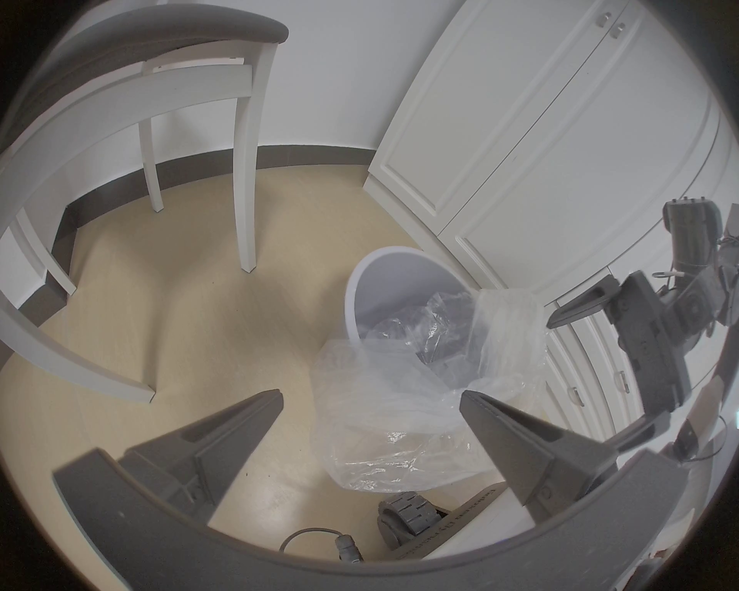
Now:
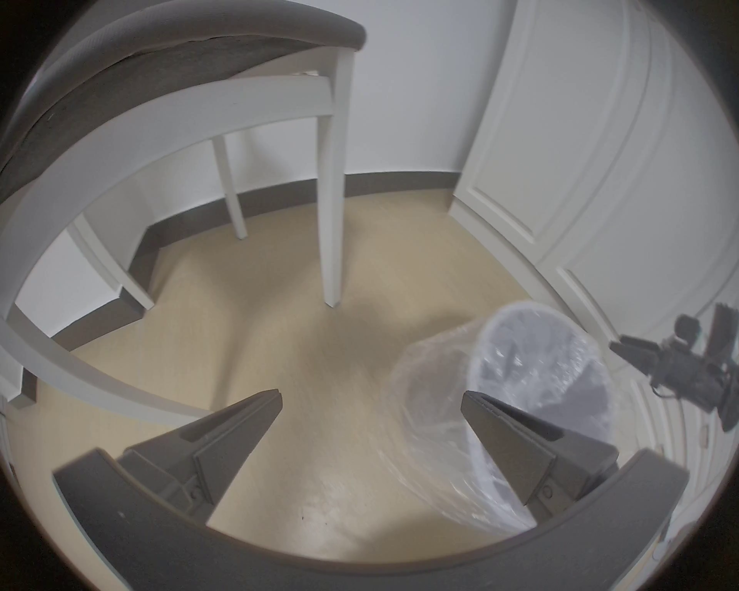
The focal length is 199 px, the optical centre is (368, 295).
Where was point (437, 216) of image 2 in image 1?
[351, 190]
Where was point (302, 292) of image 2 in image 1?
[219, 261]
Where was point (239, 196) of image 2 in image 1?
[157, 167]
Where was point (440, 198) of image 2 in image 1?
[355, 173]
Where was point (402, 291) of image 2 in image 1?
[314, 256]
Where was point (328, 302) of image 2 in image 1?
[244, 268]
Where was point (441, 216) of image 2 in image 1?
[356, 190]
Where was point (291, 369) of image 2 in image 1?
[214, 333]
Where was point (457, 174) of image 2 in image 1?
[372, 152]
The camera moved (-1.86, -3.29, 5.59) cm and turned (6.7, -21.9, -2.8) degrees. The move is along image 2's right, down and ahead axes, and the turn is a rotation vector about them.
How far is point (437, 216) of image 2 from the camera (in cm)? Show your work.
Same point in image 1: (351, 190)
Lens distortion: too large to triangulate
Depth ≈ 72.1 cm
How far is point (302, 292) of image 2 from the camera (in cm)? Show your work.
Same point in image 1: (219, 261)
Lens distortion: too large to triangulate
Depth ≈ 44.3 cm
